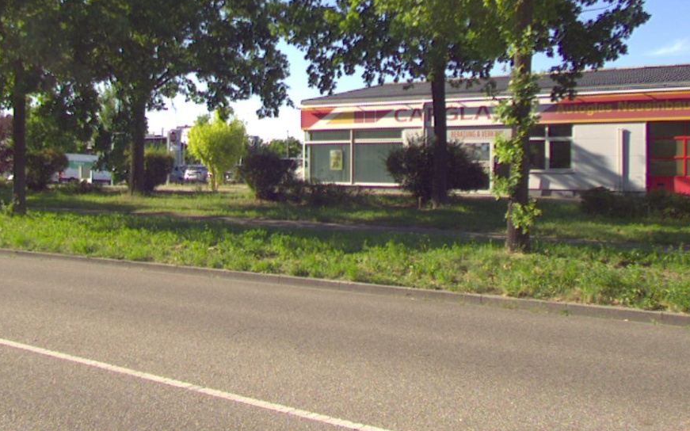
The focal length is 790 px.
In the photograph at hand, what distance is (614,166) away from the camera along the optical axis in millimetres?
30833

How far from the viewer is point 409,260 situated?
12145mm

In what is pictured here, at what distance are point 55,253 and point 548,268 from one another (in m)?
8.58

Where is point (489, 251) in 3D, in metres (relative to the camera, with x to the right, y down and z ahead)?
(2.11, 0.50, 12.43)

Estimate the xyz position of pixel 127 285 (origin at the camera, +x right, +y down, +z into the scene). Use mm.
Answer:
(-3130, 995, 11152)

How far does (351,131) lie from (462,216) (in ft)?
51.9

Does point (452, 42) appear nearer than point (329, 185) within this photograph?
Yes

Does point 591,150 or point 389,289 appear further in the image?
point 591,150

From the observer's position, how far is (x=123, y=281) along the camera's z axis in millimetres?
11569

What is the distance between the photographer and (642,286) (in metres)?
10.1

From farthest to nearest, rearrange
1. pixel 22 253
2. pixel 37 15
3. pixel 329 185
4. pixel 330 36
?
pixel 329 185
pixel 330 36
pixel 37 15
pixel 22 253

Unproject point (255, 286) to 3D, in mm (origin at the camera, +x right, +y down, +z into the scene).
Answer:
(-1318, 1000, 11560)

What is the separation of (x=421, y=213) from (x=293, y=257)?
30.3ft

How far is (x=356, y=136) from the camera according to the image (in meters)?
36.4

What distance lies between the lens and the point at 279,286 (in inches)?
455

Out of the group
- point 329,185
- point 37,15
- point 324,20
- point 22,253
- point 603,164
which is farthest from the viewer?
point 603,164

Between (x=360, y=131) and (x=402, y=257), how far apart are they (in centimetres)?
2434

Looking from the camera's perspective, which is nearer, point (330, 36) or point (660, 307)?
point (660, 307)

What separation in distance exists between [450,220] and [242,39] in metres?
9.39

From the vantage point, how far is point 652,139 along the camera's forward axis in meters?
30.4

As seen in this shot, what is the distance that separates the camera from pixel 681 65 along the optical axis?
3675cm

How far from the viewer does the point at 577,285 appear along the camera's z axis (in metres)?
10.6

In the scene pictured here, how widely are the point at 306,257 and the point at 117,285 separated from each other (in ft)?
10.1
